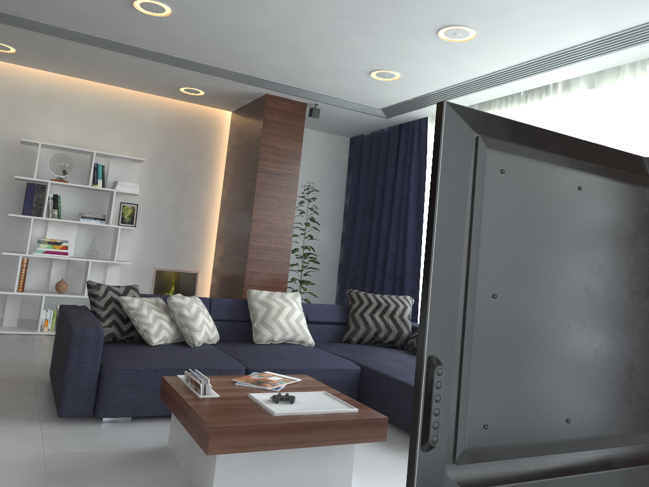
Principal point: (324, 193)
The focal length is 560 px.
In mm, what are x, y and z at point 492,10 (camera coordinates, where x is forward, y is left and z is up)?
(3332, -998, 1089)

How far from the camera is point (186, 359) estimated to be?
11.0 ft

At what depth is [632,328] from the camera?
112 centimetres

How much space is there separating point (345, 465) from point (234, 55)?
326 centimetres

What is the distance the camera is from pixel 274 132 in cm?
560

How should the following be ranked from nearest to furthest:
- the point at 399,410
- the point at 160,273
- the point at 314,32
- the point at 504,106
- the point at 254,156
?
the point at 399,410, the point at 314,32, the point at 504,106, the point at 254,156, the point at 160,273

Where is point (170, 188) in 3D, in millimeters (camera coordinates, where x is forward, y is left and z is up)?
(6238, 1713, 54)

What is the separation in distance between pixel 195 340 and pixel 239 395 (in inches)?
49.3

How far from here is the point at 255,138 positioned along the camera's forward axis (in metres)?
5.68

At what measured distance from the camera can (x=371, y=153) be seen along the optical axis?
6.70 m

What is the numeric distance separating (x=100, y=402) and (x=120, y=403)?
10cm

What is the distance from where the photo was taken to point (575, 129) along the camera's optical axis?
4.36 metres

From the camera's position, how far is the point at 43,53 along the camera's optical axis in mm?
5029

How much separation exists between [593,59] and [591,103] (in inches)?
22.3

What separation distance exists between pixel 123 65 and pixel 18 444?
348 cm

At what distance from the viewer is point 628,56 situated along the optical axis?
3.80m

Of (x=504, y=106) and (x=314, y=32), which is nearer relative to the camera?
(x=314, y=32)

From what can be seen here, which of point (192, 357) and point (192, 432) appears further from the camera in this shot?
point (192, 357)

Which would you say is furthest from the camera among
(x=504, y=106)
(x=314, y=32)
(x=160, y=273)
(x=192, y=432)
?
(x=160, y=273)

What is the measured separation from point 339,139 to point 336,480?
5.13 m

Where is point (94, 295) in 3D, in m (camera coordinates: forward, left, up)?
(3.65, 1.50, -0.67)

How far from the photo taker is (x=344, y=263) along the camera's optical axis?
6.94 meters

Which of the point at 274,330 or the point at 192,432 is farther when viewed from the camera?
the point at 274,330
